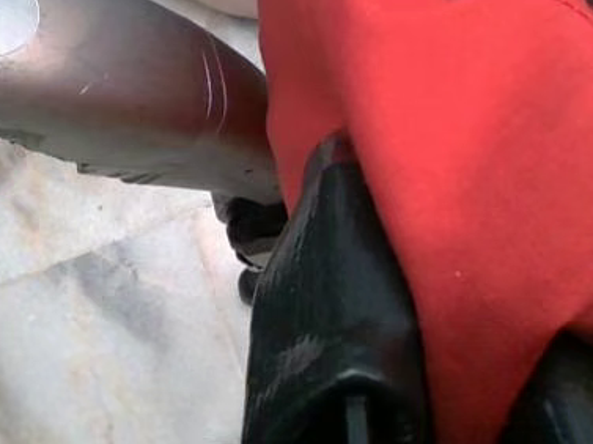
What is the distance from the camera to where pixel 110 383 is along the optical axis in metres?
0.814

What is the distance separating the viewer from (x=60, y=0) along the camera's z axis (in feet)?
0.882

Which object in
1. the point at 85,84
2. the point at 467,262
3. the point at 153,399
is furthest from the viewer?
the point at 153,399

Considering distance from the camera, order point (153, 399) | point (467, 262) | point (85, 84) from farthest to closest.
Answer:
point (153, 399)
point (85, 84)
point (467, 262)

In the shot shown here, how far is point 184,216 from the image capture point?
87.7 centimetres

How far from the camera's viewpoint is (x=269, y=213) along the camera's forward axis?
17.58 inches

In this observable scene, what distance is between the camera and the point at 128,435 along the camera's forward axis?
0.787m

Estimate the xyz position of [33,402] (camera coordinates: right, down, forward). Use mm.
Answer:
(-326, 223, 832)

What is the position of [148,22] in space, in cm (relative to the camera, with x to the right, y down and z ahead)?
(-6.8, -9.2, 29.4)

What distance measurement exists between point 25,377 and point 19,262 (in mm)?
162

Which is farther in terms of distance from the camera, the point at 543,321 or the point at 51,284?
the point at 51,284

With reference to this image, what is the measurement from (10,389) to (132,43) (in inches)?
27.33

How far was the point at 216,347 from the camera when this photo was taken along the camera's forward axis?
79.8 centimetres

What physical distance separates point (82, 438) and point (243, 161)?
0.578 meters

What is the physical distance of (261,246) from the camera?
48.2cm

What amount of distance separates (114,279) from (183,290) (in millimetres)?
101

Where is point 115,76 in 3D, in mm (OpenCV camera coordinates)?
(-78, -64, 280)

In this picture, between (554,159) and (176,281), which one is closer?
(554,159)

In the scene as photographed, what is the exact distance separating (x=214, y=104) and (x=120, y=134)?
4.9 centimetres

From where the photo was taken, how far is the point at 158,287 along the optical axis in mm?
846

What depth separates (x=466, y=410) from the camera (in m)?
0.060

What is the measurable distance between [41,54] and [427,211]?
242 millimetres

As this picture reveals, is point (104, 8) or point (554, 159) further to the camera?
point (104, 8)
